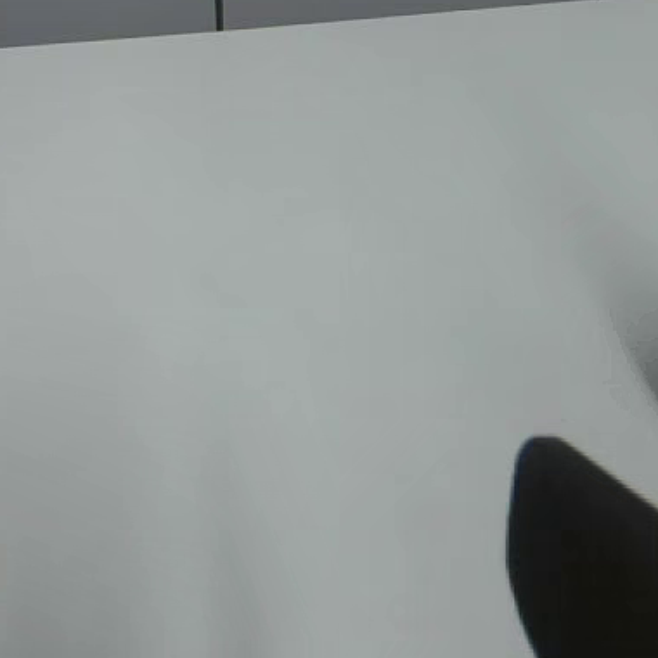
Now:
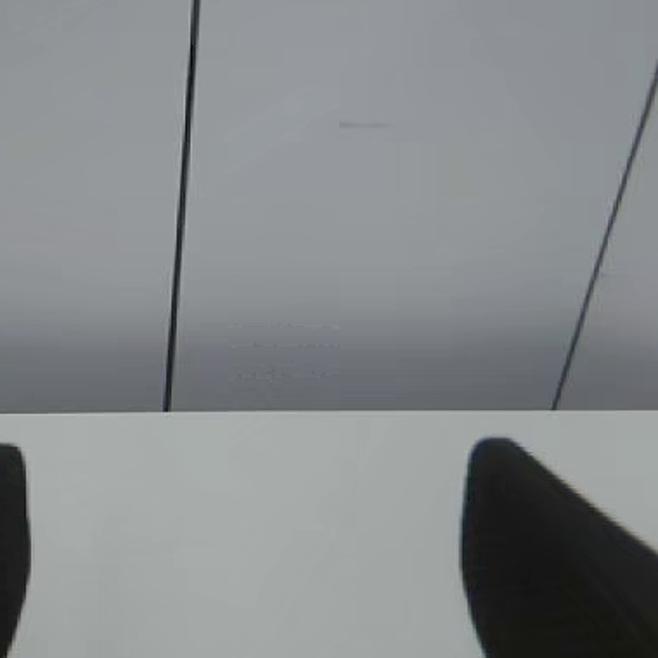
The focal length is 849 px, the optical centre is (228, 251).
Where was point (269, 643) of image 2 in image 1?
[316, 183]
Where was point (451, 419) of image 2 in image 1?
[487, 22]
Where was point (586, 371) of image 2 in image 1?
out of view
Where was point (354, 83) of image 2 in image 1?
out of view
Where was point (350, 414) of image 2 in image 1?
[390, 24]
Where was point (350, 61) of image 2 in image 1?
out of view
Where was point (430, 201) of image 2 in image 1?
out of view
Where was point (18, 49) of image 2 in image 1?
out of view
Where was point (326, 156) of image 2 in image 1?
out of view
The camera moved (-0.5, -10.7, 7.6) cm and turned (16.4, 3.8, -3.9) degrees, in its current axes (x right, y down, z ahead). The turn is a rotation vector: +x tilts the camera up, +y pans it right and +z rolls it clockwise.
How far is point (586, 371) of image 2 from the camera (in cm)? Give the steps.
Same point in image 1: out of view, so can't triangulate
Depth by eye: about 81.2 cm
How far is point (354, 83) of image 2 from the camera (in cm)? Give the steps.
Same point in image 1: out of view, so can't triangulate
Depth by eye: about 66.7 cm
